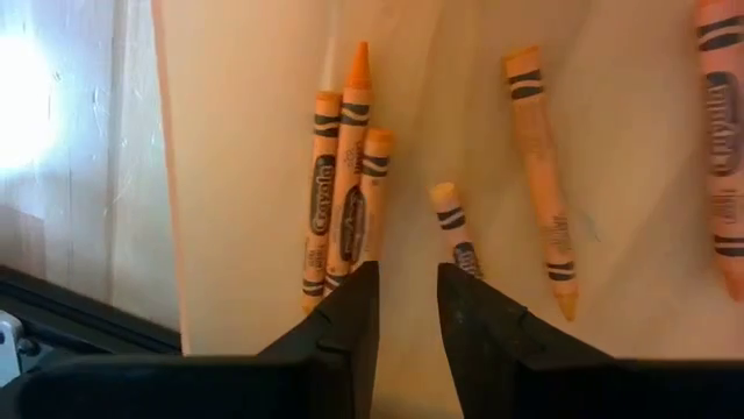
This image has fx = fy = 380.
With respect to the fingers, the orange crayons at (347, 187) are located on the left.
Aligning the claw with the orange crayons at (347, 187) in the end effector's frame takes 2.0 centimetres to the left and 2.0 centimetres up.
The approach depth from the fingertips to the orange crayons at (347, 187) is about 2.5 centimetres.
